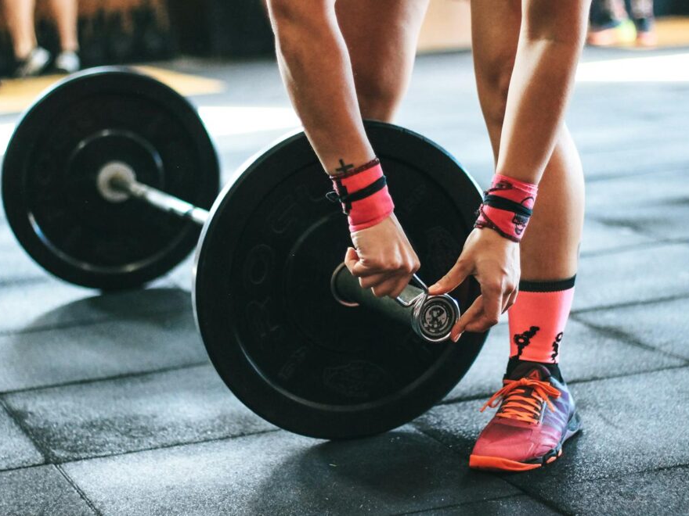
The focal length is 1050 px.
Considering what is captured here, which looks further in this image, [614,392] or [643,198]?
[643,198]

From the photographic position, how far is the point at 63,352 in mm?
2039

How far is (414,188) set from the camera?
1.46m

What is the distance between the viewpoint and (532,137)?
1.25 meters

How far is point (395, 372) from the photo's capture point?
1.50m

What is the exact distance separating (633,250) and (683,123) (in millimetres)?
1908

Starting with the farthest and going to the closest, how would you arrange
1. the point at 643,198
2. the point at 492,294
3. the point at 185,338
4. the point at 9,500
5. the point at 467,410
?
the point at 643,198
the point at 185,338
the point at 467,410
the point at 9,500
the point at 492,294

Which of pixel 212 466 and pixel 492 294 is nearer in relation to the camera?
pixel 492 294

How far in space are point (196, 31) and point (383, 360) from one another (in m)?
6.59

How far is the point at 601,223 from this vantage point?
2.81m

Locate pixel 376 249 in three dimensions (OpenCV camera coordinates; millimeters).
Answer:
(37, -10, 1182)

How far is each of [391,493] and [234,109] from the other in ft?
13.2

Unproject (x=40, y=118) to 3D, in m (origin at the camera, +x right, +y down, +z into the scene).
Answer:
(-0.65, -0.30, 2.27)

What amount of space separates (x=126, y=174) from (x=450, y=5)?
587 centimetres

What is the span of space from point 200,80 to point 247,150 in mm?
2450

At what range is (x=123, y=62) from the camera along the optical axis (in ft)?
24.2

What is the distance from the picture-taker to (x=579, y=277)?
2361 mm

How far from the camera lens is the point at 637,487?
1.33 metres

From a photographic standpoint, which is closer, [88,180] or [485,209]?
[485,209]

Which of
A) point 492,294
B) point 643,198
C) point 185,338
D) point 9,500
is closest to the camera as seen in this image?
point 492,294

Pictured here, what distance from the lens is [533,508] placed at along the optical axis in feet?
4.23

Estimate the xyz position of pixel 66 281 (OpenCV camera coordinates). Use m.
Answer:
(-0.62, 0.05, 2.35)

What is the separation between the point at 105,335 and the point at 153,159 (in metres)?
0.45
